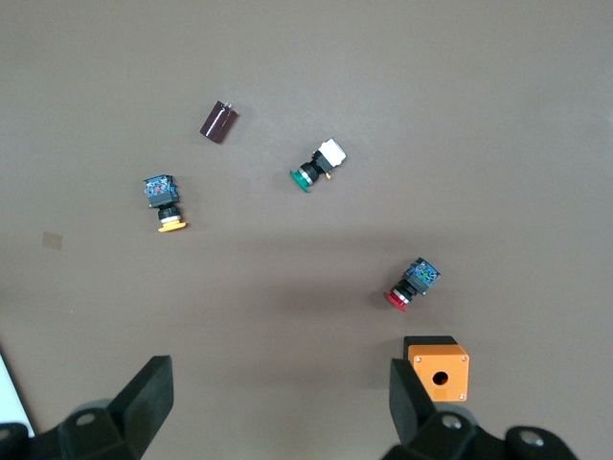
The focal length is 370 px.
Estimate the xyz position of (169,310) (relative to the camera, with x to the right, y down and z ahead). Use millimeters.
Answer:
(-219, 123, 579)

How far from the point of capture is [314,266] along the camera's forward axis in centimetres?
56.1

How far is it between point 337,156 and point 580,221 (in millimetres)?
372

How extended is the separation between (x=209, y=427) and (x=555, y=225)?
2.060 feet

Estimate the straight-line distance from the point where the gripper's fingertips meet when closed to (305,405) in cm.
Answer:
48.8

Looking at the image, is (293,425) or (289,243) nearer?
(289,243)

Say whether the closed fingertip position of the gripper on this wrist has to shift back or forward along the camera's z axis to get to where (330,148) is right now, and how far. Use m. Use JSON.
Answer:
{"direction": "forward", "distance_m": 0.346}

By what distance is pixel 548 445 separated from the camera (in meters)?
0.093

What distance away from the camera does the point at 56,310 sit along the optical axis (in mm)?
585

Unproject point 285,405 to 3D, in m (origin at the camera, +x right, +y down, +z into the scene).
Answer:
(-0.037, 0.283, 0.599)

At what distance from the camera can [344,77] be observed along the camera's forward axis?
1.697ft

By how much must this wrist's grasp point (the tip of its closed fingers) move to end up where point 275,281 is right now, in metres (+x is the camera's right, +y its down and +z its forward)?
(-0.040, 0.016, 0.403)

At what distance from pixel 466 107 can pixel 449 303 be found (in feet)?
0.944

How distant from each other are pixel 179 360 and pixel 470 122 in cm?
57.2

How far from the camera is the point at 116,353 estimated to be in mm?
593

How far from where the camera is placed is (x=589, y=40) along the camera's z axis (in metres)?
0.502

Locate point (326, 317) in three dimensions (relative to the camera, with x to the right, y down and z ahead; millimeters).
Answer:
(27, 133, 573)

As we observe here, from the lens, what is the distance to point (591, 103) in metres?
0.514

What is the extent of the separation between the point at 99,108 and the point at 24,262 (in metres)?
0.269

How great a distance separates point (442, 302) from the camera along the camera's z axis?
22.22 inches

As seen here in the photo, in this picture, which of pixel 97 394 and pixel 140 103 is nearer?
pixel 140 103

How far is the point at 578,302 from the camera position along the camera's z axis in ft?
1.832

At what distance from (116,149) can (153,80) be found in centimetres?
11.5

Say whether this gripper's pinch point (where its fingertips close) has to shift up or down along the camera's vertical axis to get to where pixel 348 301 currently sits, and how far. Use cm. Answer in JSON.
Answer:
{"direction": "down", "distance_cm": 4.7}

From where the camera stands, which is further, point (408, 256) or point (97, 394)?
point (97, 394)
